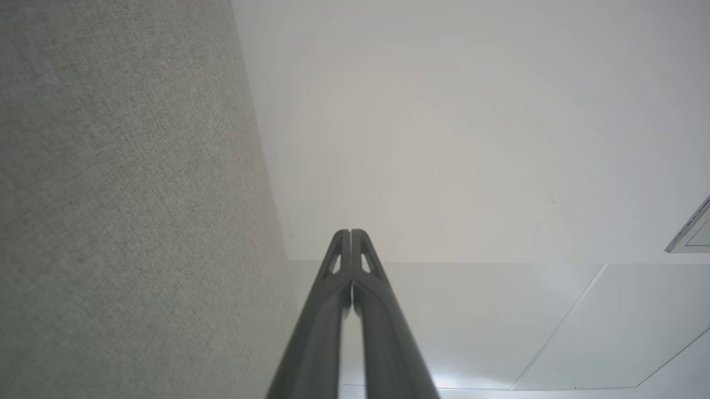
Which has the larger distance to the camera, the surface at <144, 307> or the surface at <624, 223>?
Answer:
the surface at <624, 223>
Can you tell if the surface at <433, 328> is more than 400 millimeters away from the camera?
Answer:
yes
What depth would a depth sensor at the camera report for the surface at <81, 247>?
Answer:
122 millimeters
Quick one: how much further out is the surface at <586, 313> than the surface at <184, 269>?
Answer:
554 millimeters
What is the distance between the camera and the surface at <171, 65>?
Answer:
182 millimeters
